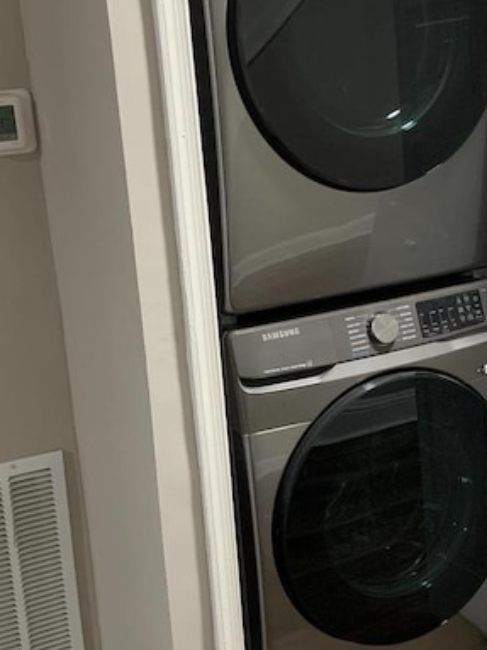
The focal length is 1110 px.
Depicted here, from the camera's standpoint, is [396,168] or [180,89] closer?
[180,89]

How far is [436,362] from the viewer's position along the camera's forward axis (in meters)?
2.16

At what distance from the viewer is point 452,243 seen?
2165 mm

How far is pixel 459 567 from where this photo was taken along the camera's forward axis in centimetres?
231

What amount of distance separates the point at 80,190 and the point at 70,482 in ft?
2.04

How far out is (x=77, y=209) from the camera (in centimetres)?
194

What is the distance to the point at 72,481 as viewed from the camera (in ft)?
7.26

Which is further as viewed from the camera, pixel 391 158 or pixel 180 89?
pixel 391 158

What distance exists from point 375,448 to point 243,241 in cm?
51

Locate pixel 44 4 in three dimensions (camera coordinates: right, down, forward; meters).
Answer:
(-0.33, -0.54, 1.90)

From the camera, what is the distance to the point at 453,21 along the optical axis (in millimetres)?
2087

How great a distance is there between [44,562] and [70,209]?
72 cm

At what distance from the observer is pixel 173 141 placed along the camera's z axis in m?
1.70

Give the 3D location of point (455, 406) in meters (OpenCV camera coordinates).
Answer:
(0.43, 0.16, 2.22)

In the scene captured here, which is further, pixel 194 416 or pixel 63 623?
pixel 63 623

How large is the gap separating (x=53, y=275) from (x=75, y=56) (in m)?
0.47

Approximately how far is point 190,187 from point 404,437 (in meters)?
0.74

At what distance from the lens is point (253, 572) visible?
207cm

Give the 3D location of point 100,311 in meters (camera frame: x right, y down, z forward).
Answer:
(-0.24, -0.02, 1.93)

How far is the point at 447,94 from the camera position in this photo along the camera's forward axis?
2097mm

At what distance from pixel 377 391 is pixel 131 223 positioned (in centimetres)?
64
